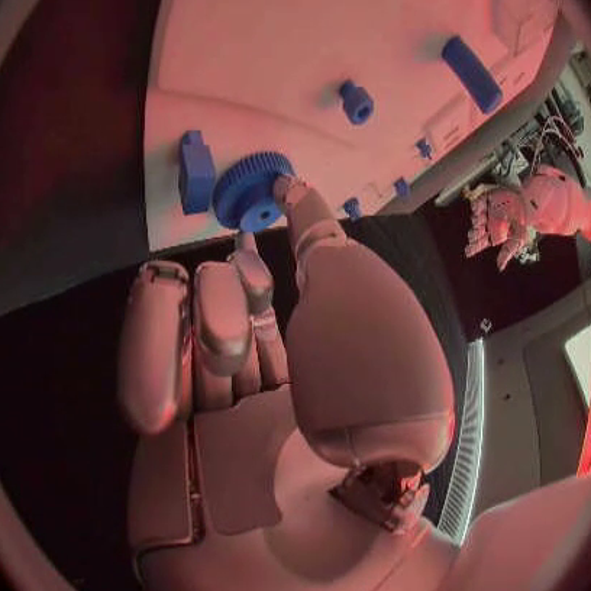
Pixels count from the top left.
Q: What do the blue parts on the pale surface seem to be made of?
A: They seem to be made of plastic.
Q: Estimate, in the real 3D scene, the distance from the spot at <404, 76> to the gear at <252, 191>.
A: 114 millimetres.
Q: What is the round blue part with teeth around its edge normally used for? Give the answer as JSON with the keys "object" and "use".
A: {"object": "gear", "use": "passing turning motion to another toothed part"}
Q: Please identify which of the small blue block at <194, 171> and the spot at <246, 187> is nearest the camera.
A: The small blue block at <194, 171>.
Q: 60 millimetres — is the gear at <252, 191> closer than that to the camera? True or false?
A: False.
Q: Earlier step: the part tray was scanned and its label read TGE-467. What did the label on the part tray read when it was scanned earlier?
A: The label on the part tray read TGE-467.
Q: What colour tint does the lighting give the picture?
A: A reddish-pink tint
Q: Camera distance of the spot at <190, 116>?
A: 61 millimetres.
